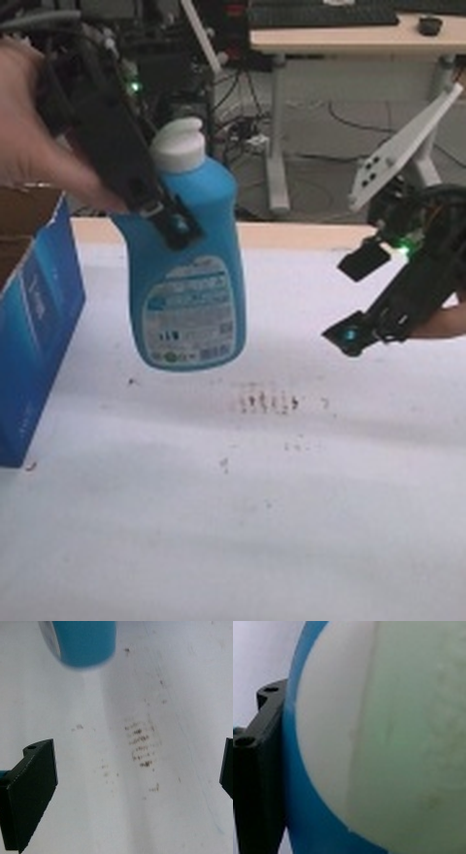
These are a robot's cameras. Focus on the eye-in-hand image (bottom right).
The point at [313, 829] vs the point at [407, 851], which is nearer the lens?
the point at [407, 851]
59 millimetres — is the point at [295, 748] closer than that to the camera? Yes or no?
no
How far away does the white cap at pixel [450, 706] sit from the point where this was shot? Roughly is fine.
approximately 57 millimetres
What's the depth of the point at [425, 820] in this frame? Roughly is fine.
approximately 63 millimetres
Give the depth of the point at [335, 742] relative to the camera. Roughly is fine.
approximately 68 millimetres
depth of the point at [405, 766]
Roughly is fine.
approximately 60 millimetres
